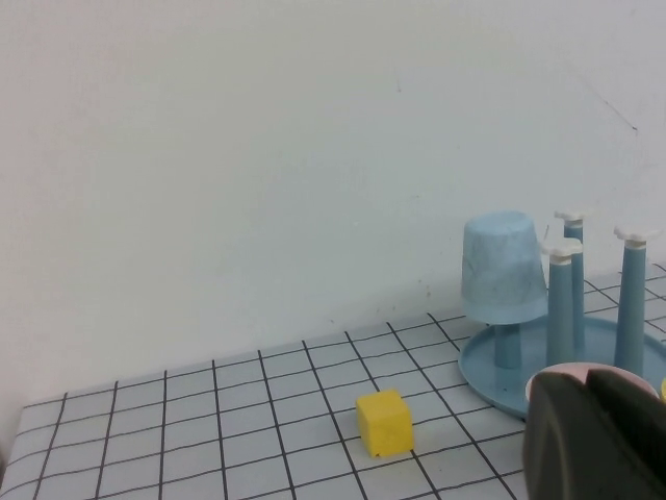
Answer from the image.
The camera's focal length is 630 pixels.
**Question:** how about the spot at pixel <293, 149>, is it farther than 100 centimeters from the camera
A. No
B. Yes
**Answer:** A

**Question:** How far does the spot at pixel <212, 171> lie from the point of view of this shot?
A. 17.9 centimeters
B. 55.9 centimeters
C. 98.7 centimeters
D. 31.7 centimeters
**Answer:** B

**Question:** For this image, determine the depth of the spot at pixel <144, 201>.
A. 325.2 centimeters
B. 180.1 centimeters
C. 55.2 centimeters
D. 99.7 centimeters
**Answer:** C

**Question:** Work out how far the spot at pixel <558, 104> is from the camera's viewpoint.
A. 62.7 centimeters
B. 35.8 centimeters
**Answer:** A

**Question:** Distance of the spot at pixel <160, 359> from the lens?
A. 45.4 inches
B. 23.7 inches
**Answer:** B

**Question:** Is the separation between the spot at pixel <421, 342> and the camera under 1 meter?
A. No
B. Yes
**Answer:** B

